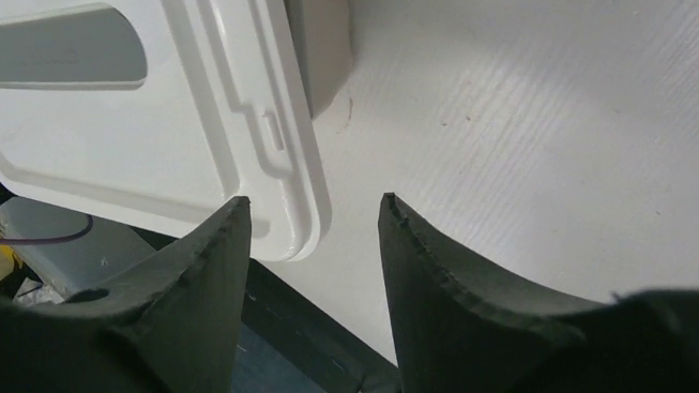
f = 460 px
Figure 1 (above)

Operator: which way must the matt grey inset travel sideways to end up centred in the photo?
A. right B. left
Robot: A
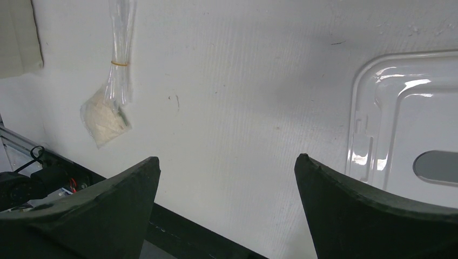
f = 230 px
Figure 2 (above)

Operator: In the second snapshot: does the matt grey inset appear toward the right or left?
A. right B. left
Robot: A
